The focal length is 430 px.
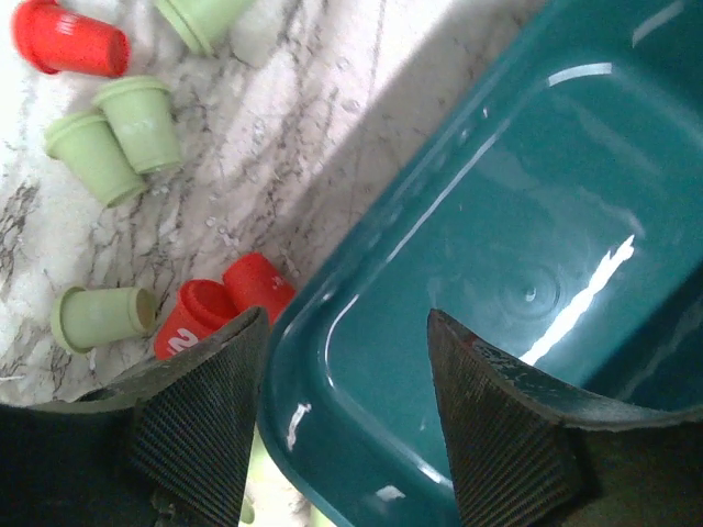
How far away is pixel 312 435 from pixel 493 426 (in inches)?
5.11

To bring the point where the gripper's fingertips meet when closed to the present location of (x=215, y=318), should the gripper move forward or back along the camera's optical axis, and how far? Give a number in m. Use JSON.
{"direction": "forward", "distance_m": 0.055}

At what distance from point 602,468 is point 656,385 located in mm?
185

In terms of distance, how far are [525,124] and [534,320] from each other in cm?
9.7

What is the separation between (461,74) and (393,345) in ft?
0.47

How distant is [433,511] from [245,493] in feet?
0.34

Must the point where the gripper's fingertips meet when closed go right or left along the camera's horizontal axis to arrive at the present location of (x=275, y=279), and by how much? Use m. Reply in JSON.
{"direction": "left", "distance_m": 0.031}

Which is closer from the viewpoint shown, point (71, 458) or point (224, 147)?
point (71, 458)

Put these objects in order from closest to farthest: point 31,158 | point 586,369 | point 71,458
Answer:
point 71,458 → point 586,369 → point 31,158

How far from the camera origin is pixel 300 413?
0.652 ft

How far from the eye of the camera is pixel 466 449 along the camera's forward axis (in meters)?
0.10

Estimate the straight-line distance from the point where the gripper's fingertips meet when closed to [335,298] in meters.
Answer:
0.07

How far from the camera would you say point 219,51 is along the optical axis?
0.23 meters

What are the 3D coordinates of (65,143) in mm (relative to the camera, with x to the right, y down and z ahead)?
(-140, -60, 208)

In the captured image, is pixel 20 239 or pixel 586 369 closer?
pixel 586 369

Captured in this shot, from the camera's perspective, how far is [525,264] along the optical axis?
21.5 cm

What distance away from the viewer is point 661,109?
0.651 ft

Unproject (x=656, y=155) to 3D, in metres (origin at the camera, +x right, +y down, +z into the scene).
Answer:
(0.145, -0.052, 0.202)

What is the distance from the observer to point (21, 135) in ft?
0.80

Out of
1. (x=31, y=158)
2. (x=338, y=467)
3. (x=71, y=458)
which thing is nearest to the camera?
(x=71, y=458)

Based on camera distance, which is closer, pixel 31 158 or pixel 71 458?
pixel 71 458

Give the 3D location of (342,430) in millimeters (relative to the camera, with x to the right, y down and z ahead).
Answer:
(-5, 85, 219)

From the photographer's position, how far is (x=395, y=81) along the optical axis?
21.8cm

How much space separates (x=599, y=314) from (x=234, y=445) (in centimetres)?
18.6

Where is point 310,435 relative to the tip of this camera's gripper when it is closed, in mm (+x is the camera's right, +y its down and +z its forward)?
(-12, 59, 45)

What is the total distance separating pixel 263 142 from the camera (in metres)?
0.23

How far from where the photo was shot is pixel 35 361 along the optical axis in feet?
0.83
